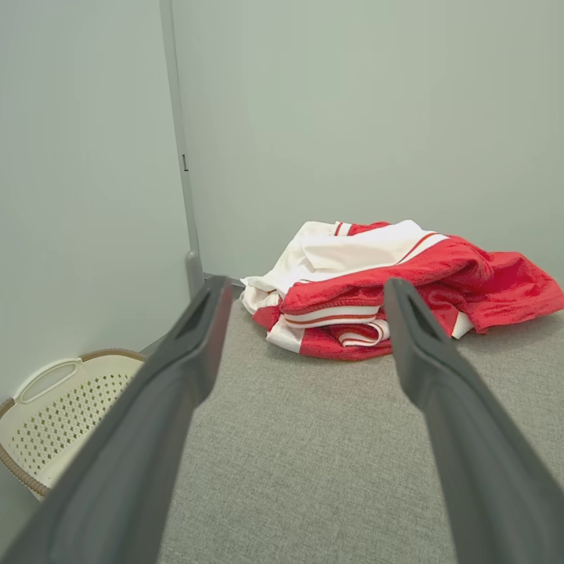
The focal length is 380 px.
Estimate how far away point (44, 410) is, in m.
0.673
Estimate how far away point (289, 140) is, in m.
0.917
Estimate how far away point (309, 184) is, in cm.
94.0
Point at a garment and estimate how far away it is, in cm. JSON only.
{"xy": [315, 300], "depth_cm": 33.0}
